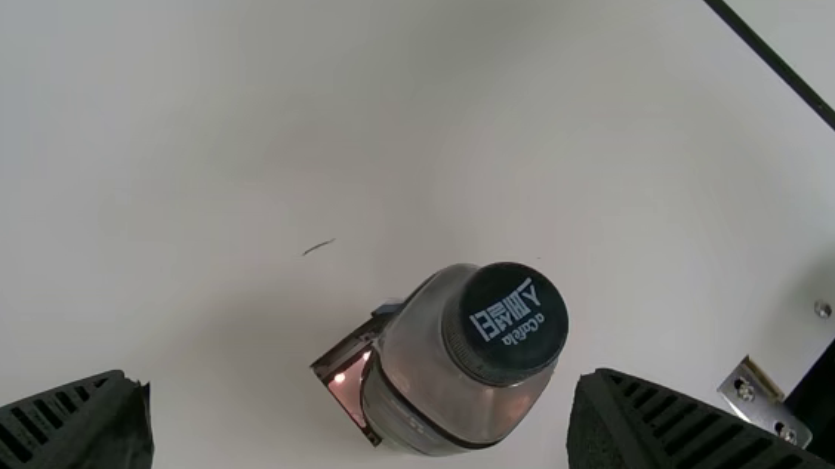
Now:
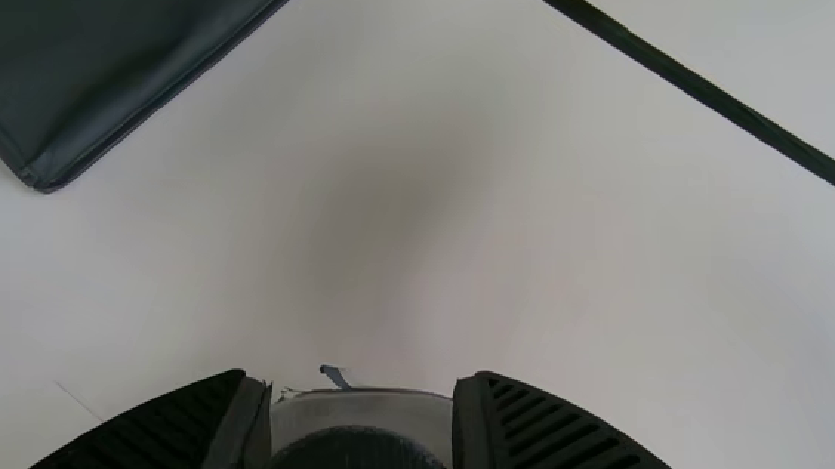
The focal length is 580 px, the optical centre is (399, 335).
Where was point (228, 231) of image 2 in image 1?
[393, 14]
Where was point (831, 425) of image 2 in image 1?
[757, 229]
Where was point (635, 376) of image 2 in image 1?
[640, 167]
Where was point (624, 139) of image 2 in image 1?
[658, 28]
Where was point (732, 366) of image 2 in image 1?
[702, 178]
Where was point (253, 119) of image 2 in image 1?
out of view
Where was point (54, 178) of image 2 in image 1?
out of view
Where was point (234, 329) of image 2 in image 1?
[390, 72]
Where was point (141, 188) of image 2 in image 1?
out of view
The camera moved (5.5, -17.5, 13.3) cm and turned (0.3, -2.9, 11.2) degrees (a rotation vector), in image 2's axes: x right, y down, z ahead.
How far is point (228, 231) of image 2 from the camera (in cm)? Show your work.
Match in image 1: (393, 14)
Lens distortion: small
Corrected for the turn = (393, 14) rotated by (-0.3, 2.9, -11.2) degrees = (360, 23)
Shift in y = 23 − 231 = -208 px
Pixels from centre = 23 − 335 = -312 px
Depth = (focal length × move down − pixels from centre × move ahead) / shift = (580 × (-17.5) − (-312) × 13.3) / (-208) = (-10150 − (-4149.6)) / (-208) = -6000.4 / (-208) = 28.8 cm
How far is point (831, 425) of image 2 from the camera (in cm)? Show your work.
Match in image 1: (757, 229)
Lens distortion: small
Corrected for the turn = (757, 229) rotated by (-0.3, 2.9, -11.2) degrees = (770, 156)
Shift in y = 156 − 425 = -269 px
Pixels from centre = 156 − 335 = -179 px
Depth = (focal length × move down − pixels from centre × move ahead) / shift = (580 × (-17.5) − (-179) × 13.3) / (-269) = (-10150 − (-2380.7)) / (-269) = -7769.3 / (-269) = 28.9 cm
